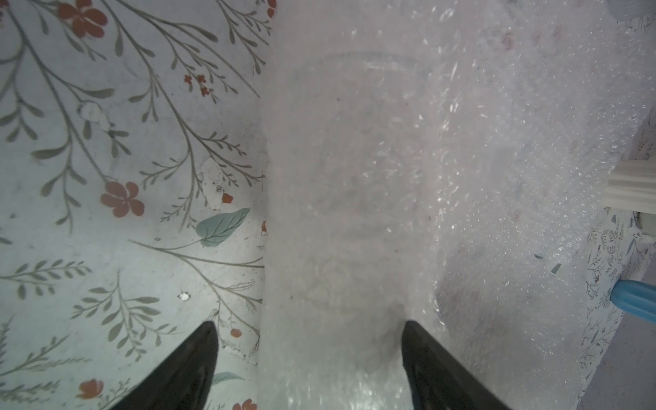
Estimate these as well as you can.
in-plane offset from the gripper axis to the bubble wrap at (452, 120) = right: 4.3 inches, then up: 2.4 inches
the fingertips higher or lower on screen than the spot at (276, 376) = higher
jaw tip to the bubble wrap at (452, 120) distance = 7.0 inches
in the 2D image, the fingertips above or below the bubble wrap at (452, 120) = below
